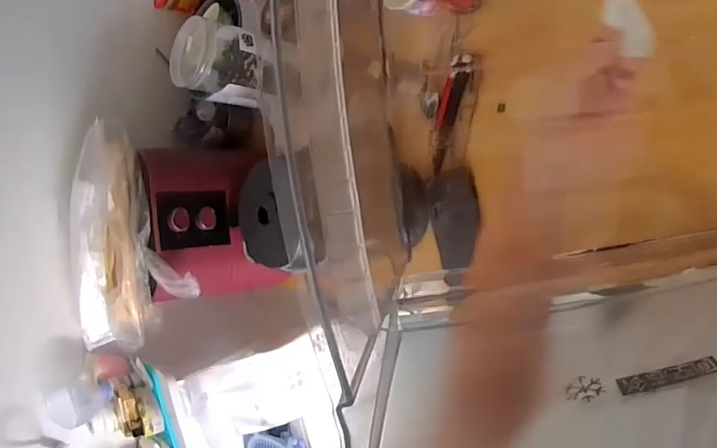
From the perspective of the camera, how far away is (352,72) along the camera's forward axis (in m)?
0.746

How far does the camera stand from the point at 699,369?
203mm

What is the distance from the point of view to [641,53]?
11.16 inches

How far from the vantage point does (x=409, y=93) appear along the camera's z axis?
29.34 inches

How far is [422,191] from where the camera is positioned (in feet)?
2.424

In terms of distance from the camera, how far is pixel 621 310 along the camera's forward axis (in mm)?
286

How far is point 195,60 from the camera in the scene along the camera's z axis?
68.1 centimetres

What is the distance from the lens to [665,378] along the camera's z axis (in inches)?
8.18
